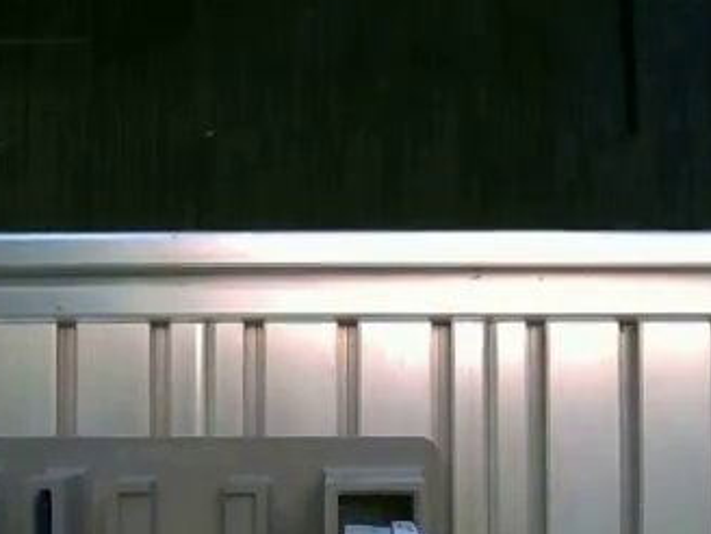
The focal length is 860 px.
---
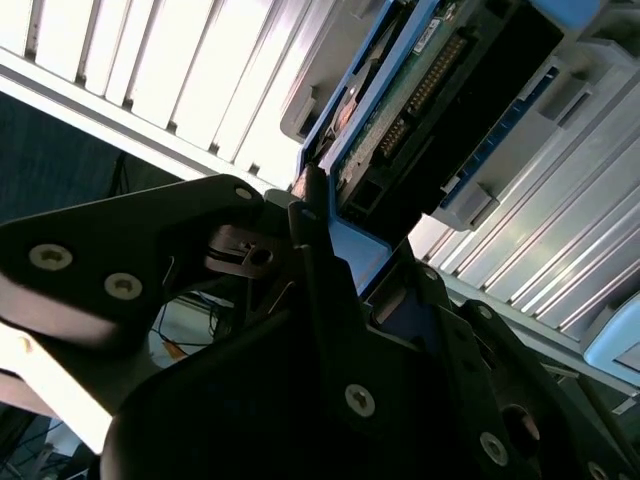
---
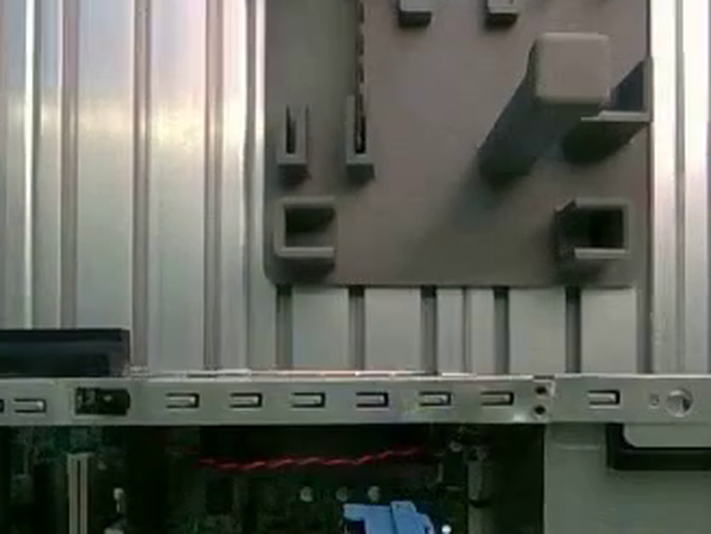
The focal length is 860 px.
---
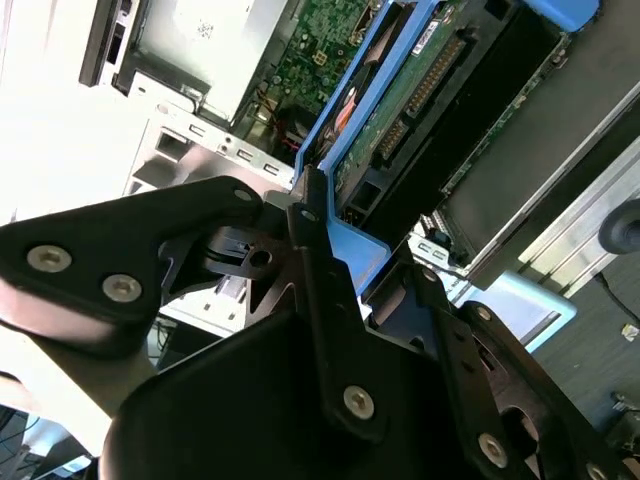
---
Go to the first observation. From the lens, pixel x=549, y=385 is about 0.36 m away.
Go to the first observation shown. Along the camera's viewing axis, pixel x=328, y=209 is 1.21 m out.
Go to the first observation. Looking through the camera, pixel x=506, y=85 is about 1.23 m away.
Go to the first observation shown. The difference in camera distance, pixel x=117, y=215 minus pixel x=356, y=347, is 0.84 m.
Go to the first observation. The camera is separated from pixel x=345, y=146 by 1.22 m.
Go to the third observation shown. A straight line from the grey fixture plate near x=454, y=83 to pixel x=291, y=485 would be 0.23 m long.
